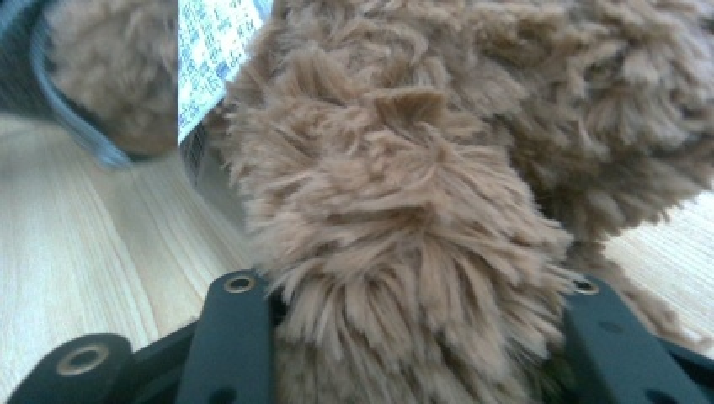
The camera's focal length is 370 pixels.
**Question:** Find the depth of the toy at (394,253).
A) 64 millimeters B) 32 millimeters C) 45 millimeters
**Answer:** A) 64 millimeters

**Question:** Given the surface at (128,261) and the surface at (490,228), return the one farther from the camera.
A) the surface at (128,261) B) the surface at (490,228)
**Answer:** A) the surface at (128,261)

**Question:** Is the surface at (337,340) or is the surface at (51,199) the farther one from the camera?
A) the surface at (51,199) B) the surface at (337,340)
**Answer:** A) the surface at (51,199)

